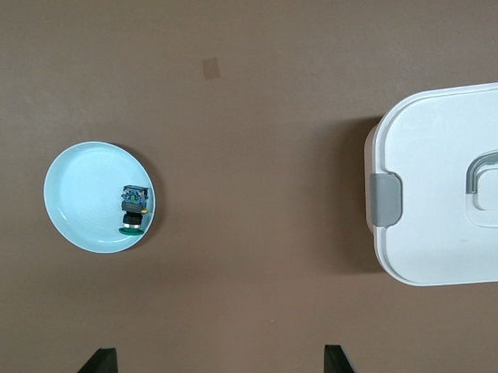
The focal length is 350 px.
Q1. In the gripper frame, how far must I translate up or down so I'm aligned with the green-topped switch near (134, 210)? Round it.
A1. 4 cm up

Q2. What advance is still needed to bring the fingertips level with the green-topped switch near (134, 210)? Round it.
A2. 40 cm

Q3. Would you say the green-topped switch near (134, 210) is left or right of the gripper?
A3. Left

